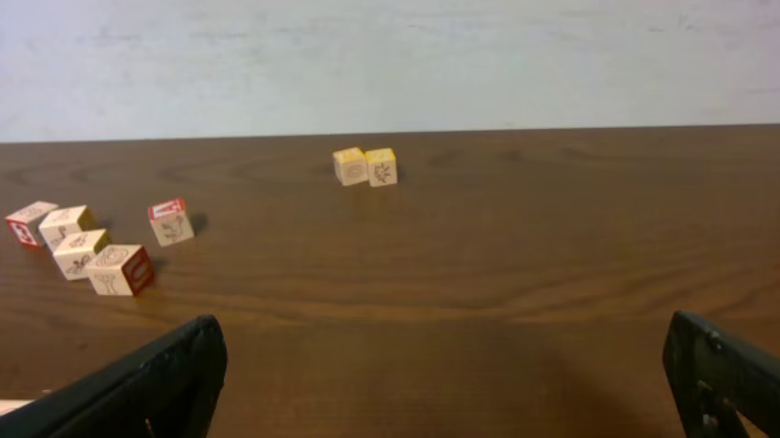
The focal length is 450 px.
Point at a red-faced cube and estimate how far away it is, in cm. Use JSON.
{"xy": [120, 268], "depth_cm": 33.6}
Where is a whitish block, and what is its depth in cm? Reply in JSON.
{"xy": [80, 246], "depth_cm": 35.9}
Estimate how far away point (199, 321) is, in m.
0.09
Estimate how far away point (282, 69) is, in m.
0.57
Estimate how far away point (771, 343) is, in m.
0.30
